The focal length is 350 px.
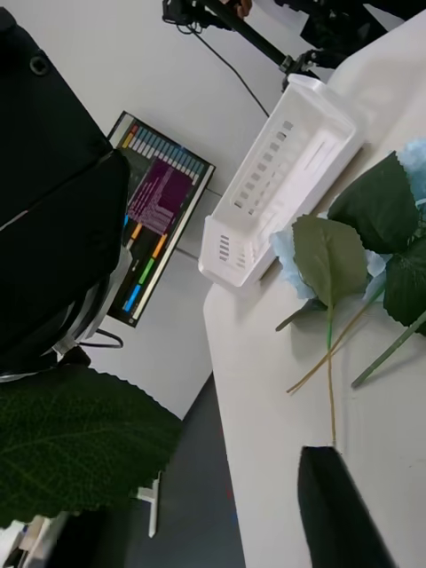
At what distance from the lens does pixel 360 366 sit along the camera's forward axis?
1.120ft

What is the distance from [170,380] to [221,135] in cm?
177.9

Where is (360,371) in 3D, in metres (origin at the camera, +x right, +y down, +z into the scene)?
(0.149, 0.084, 0.339)

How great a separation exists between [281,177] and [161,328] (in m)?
1.859

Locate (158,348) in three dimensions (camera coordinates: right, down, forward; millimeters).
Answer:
(-366, 462, 2555)

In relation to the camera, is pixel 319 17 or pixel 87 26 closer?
pixel 319 17

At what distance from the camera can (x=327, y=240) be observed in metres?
0.337

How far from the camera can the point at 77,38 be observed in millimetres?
1854

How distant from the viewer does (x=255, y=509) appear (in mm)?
391

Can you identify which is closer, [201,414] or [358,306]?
[358,306]

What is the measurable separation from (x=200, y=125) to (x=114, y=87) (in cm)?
52.7

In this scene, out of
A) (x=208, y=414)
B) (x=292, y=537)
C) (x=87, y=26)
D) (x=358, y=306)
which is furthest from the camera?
(x=208, y=414)

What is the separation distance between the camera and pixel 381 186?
0.945ft

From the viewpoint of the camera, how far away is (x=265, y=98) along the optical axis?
2.033 m

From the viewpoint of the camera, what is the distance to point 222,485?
191.4cm

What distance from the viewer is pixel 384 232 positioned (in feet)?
0.998

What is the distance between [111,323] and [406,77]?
2.257 meters

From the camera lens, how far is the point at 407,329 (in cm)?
28.4

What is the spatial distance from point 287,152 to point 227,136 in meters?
1.479

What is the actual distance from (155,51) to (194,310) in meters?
1.585

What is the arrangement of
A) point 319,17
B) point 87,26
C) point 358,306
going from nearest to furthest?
1. point 358,306
2. point 319,17
3. point 87,26

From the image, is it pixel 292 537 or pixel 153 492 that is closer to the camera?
pixel 292 537

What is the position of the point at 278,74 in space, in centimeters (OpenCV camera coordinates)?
(39.8, -120.7, 197.4)
